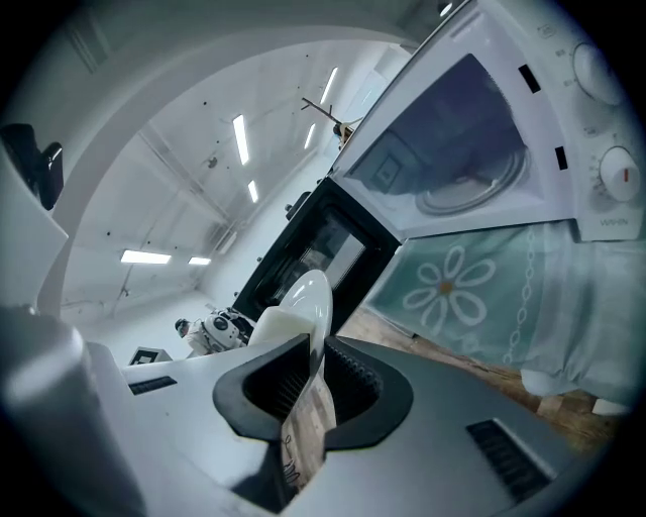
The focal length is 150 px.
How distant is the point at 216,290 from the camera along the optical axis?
4510mm

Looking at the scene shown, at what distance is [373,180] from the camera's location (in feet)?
1.113

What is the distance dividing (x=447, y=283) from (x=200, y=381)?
29.4 centimetres

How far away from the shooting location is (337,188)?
0.299 metres

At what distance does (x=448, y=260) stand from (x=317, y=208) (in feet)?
0.864

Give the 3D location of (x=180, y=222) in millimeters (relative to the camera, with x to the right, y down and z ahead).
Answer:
(-3106, -795, 2624)

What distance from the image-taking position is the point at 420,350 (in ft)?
2.435

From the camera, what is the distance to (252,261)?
4.615 m

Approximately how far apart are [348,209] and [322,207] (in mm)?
57

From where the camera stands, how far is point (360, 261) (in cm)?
34.1

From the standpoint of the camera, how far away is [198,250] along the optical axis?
12.613ft

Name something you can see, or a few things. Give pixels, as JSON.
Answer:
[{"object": "microwave", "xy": [464, 151]}]

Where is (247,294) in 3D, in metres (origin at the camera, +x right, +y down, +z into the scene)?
(-0.151, 0.074, 0.294)

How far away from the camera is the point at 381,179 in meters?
0.347

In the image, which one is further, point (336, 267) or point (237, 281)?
point (237, 281)

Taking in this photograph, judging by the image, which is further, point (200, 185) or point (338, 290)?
point (200, 185)

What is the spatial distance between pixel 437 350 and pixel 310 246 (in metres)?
0.933

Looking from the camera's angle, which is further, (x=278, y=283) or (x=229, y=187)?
(x=229, y=187)
